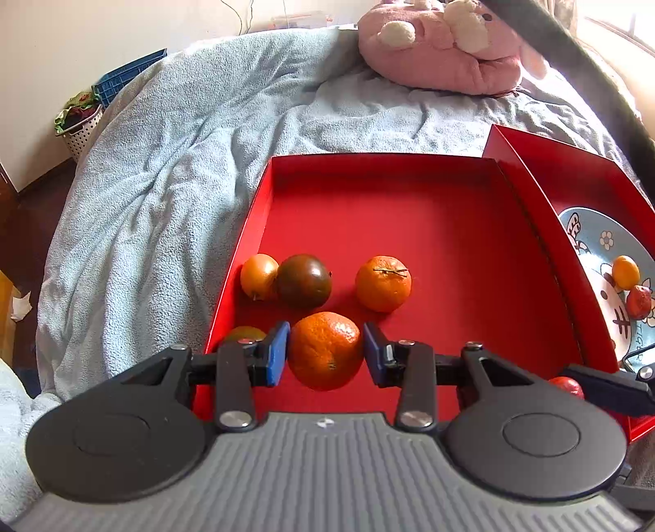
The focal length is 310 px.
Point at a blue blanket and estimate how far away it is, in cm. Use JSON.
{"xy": [164, 184], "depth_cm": 36.5}
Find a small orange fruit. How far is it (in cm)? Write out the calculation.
Location: (259, 276)
Opposite edges: (257, 300), (260, 253)
Size in pixels = sqrt((260 - 257)^2 + (300 - 253)^2) = 47 px
True size ≈ 3.5 cm
Depth = focal length * true size / size in pixels = 310 * 3.5 / 47 = 23.1 cm
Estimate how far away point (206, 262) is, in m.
0.258
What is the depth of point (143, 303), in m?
0.237
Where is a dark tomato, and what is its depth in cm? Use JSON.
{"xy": [304, 280], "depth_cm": 20.6}
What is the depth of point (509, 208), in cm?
25.9
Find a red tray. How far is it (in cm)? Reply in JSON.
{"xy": [409, 168], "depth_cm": 31.1}
